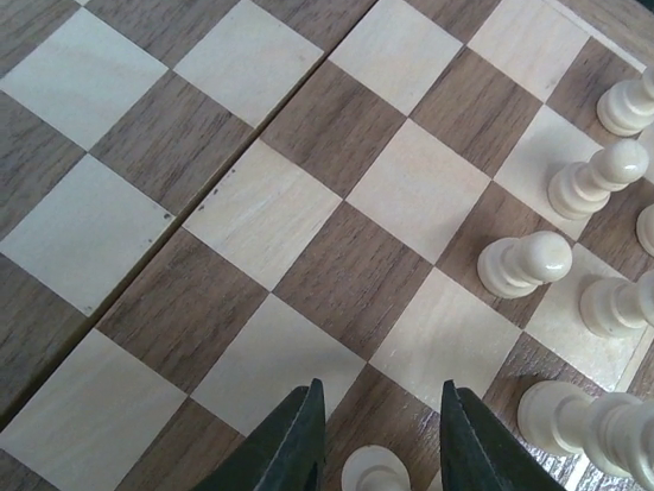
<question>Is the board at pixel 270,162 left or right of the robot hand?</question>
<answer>left</answer>
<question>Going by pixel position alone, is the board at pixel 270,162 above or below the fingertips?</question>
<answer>above</answer>
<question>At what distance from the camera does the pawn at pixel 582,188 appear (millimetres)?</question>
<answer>123 mm</answer>
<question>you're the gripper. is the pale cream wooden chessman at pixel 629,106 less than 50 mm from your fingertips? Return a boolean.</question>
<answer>false</answer>
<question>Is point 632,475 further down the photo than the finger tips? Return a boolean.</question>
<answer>true</answer>
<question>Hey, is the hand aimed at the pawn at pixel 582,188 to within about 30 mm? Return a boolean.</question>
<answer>false</answer>
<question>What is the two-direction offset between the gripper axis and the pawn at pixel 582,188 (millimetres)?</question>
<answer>right: 52 mm, up: 33 mm</answer>
